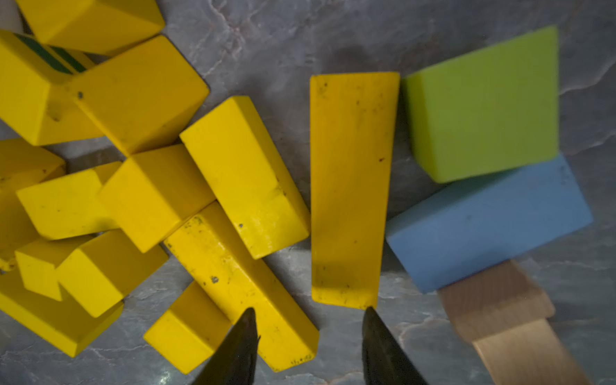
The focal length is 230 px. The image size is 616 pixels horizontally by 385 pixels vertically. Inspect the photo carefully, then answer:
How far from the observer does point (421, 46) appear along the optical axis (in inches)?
3.28

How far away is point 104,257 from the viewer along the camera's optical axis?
112 millimetres

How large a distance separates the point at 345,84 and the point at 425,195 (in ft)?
0.182

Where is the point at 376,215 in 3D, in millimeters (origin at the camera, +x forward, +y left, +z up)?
(90, -26, -8)

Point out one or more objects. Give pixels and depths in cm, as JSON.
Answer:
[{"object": "long yellow bar", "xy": [239, 284], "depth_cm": 11.5}, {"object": "flat yellow bar", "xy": [351, 190], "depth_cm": 8.9}, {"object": "blue block", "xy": [487, 221], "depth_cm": 8.3}, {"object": "green block", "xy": [483, 107], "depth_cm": 6.0}, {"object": "tan arch", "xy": [501, 312], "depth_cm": 7.7}]

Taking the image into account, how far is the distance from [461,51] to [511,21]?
0.016 metres

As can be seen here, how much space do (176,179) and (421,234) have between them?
10.1cm

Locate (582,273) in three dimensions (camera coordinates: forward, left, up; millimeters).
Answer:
(98, -114, -31)

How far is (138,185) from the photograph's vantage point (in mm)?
90

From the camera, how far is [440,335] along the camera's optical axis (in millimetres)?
120

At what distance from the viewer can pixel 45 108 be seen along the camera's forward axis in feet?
0.289

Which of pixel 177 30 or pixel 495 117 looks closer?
pixel 495 117

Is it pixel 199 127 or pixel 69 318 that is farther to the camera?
pixel 69 318

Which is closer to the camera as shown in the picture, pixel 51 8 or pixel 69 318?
pixel 51 8

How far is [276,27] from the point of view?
9.0 cm

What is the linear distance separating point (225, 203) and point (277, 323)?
0.207 feet

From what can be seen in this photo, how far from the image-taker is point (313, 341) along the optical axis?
0.409 ft

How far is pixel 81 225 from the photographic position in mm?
123
